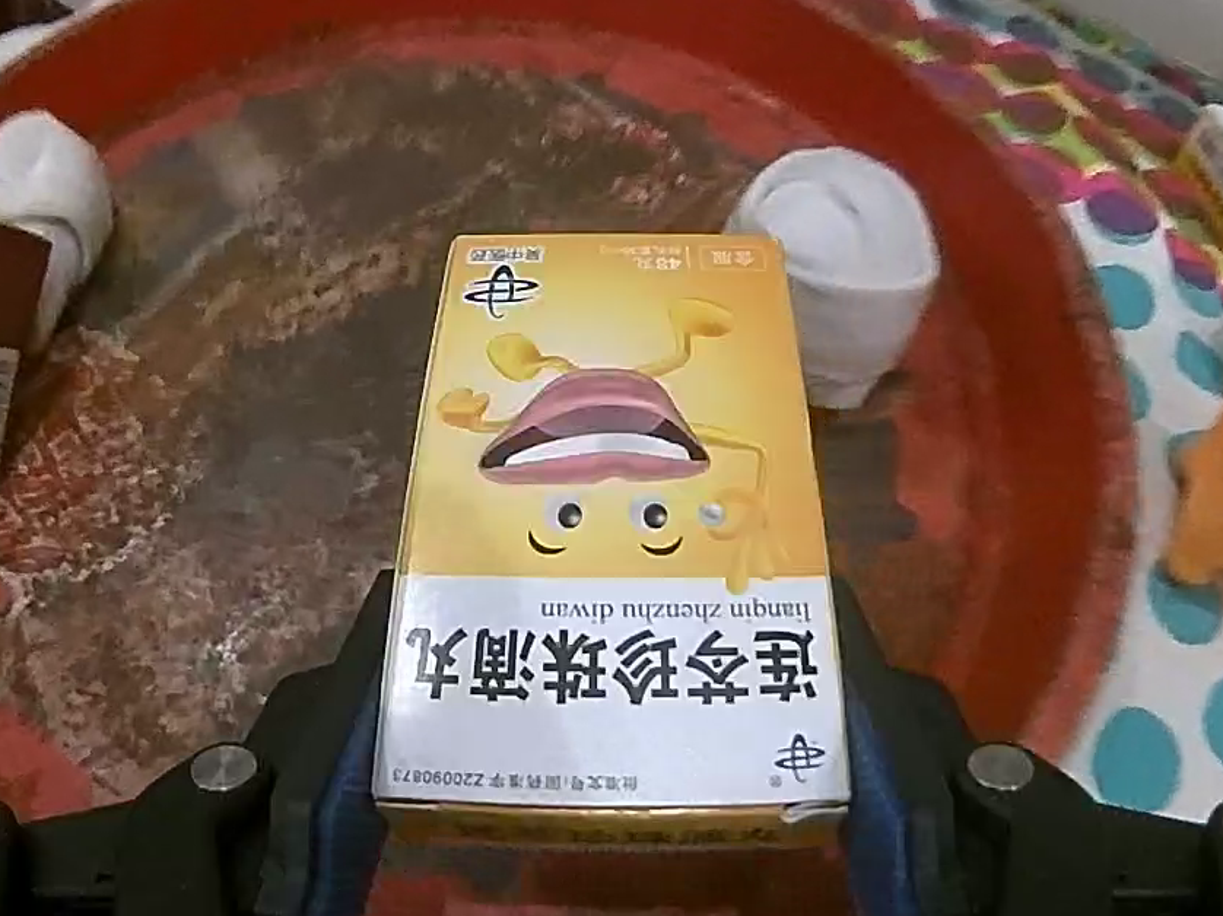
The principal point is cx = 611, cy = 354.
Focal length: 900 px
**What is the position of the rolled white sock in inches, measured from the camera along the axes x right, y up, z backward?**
[-5.8, 1.9, -7.8]

